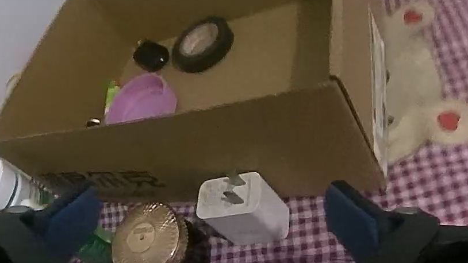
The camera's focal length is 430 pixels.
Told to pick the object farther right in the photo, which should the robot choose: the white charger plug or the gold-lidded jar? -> the white charger plug
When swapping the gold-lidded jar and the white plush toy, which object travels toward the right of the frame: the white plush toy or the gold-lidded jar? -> the gold-lidded jar
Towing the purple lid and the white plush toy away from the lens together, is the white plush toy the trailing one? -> yes
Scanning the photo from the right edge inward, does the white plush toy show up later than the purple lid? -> no
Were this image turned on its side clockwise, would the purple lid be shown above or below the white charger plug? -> above
